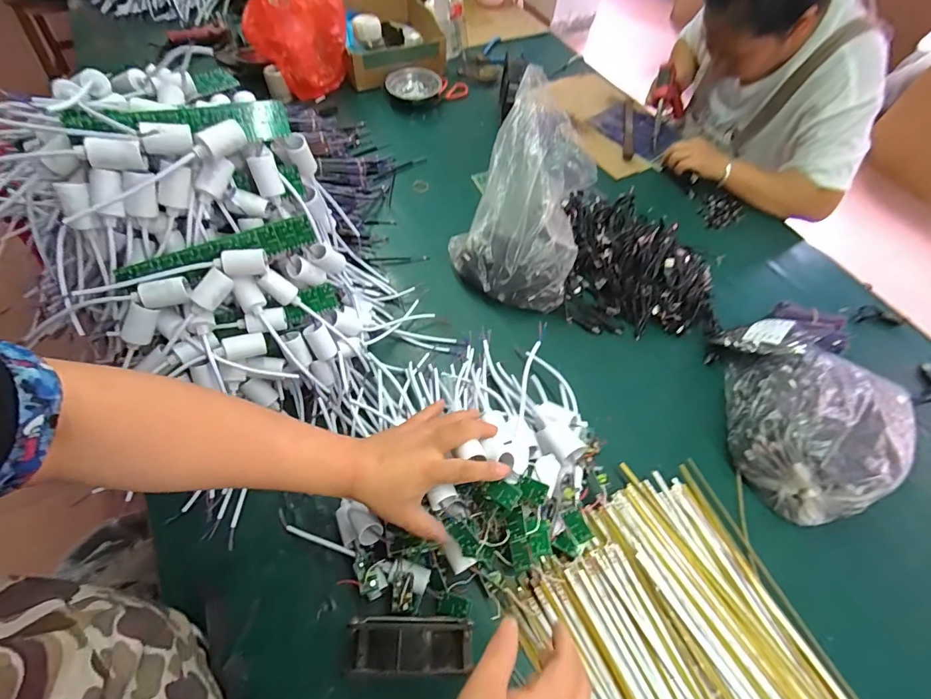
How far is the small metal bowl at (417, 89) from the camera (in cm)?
102.9
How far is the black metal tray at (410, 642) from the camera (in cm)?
38.5
